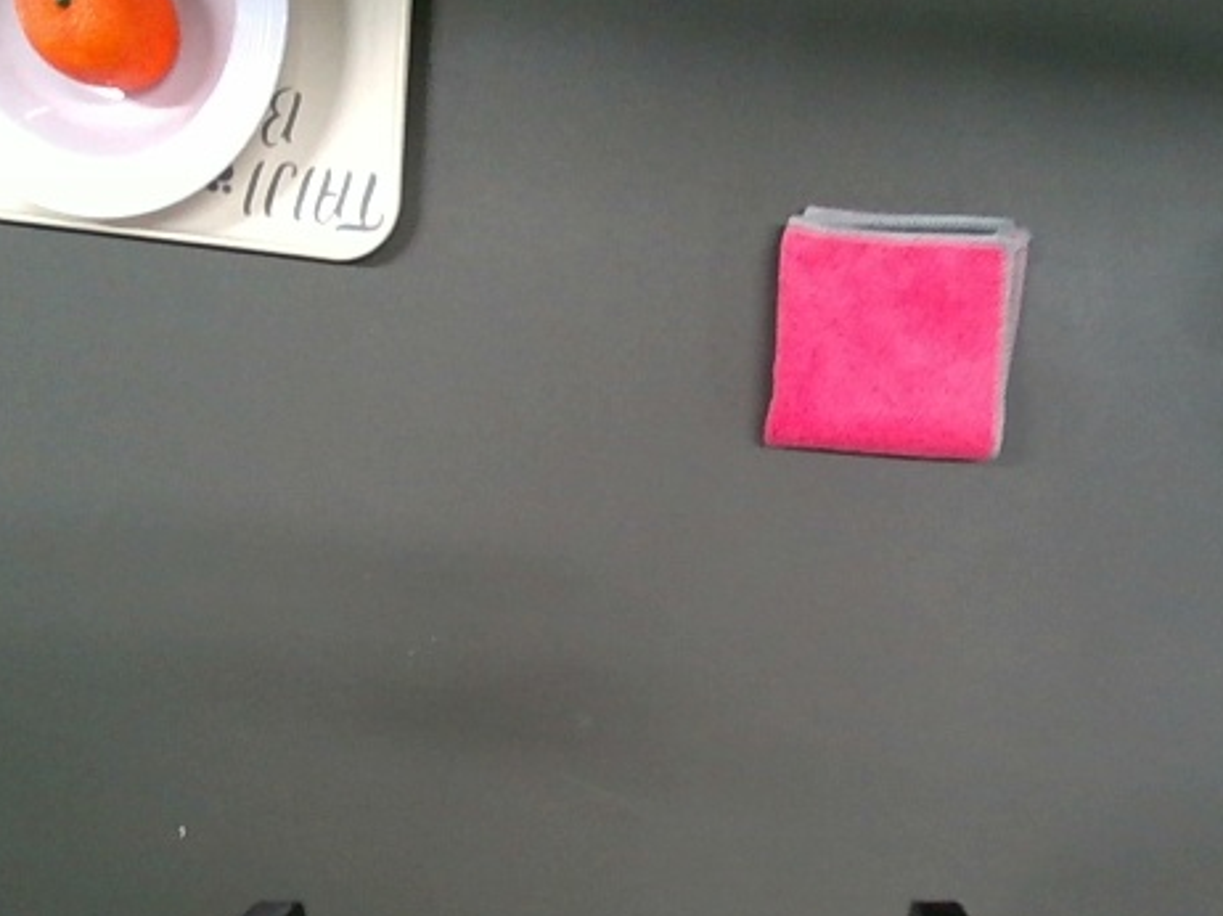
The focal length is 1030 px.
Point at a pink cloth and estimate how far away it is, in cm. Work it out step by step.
Position in the image: (898, 308)
Edges: (885, 453), (905, 221)
Size in pixels = sqrt((905 - 885)^2 + (453 - 221)^2) = 233 px
Actual size: about 11.9 cm
Distance from the camera = focal length * actual size / size in pixels = 1030 * 11.9 / 233 = 52.6 cm
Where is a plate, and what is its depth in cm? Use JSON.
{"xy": [86, 149], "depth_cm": 56.6}
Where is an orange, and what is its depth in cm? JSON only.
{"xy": [99, 17], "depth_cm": 49.5}
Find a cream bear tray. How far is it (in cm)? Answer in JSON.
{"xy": [311, 189], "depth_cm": 55.5}
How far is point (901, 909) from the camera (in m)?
0.61
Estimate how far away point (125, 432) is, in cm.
60.2
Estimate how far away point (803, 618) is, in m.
0.58
